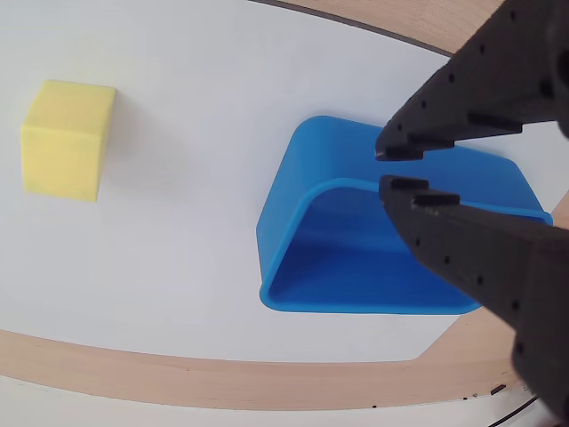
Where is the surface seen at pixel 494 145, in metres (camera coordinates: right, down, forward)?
(0.211, -0.079, 0.277)

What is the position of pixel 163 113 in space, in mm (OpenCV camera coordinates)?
(-75, -93, 239)

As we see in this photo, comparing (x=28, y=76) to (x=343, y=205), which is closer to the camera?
(x=28, y=76)

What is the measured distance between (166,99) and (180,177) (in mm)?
64

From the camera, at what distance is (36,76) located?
0.713 feet

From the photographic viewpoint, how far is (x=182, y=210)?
29.1 cm

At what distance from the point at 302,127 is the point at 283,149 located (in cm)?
2.5

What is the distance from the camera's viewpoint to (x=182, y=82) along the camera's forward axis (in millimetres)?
228

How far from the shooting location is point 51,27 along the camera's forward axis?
0.201 m

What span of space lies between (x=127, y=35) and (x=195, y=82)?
2.00 inches

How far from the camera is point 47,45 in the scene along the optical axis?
0.679 feet

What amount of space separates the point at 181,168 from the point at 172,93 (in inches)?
2.35

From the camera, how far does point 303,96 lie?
0.241 metres

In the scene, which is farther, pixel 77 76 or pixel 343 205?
pixel 343 205

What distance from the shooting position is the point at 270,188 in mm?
285

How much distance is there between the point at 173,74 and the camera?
8.82 inches

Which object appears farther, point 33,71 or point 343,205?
point 343,205

